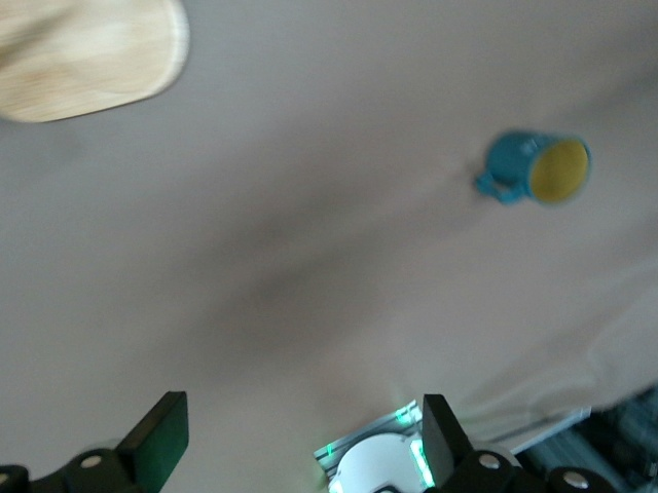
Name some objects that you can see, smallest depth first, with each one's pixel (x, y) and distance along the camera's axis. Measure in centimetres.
1. wooden board: [60, 59], 38.4 cm
2. blue mug: [489, 182], 51.0 cm

